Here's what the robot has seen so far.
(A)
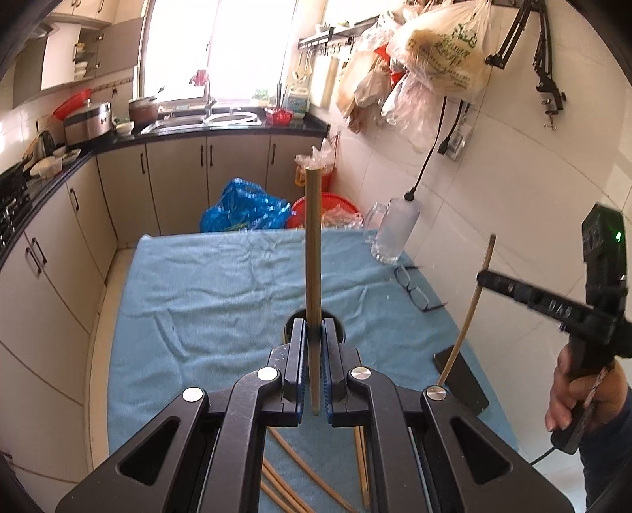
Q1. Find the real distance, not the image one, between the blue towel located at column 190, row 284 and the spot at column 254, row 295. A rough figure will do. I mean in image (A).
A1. 14 centimetres.

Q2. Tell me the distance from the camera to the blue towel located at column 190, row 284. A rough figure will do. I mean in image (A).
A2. 44 centimetres.

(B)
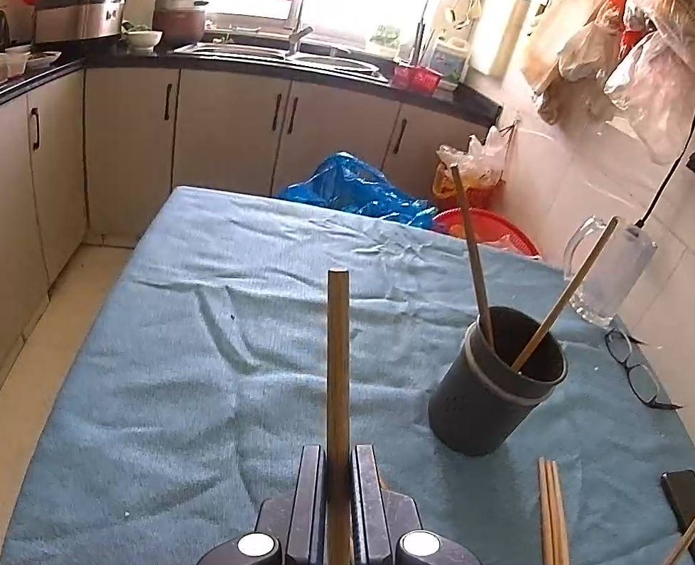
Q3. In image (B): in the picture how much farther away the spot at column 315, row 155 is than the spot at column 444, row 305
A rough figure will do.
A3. 98 centimetres.

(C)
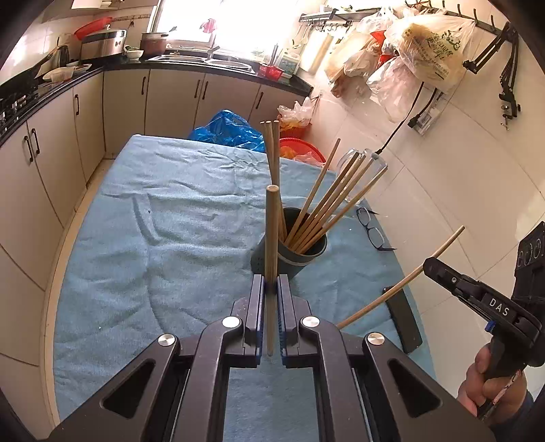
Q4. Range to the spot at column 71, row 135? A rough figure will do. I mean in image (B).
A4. 122 centimetres.

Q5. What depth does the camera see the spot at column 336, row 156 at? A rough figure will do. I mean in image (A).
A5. 124 centimetres.

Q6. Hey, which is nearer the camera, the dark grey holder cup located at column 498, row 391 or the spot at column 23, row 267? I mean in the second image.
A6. The dark grey holder cup located at column 498, row 391.

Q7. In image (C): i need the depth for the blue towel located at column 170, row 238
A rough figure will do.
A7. 30 centimetres.

